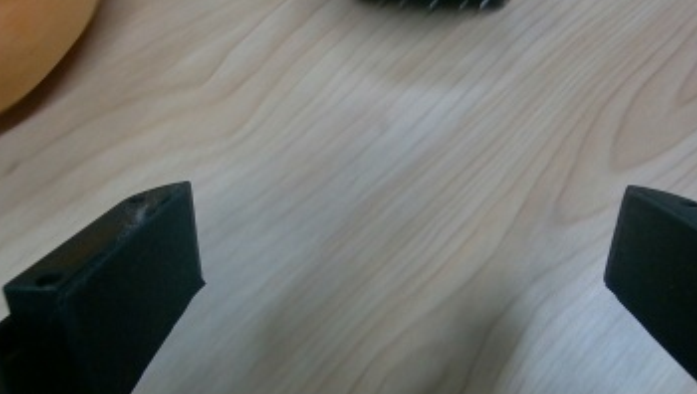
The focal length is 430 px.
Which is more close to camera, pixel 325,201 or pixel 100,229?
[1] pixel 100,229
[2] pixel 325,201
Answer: 1
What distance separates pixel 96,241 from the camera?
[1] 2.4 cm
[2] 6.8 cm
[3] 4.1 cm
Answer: 2
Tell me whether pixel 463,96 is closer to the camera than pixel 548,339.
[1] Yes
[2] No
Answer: 2
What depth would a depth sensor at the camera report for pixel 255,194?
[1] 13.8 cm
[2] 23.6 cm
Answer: 1
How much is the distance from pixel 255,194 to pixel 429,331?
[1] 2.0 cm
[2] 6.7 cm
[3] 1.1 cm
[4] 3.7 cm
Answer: 2
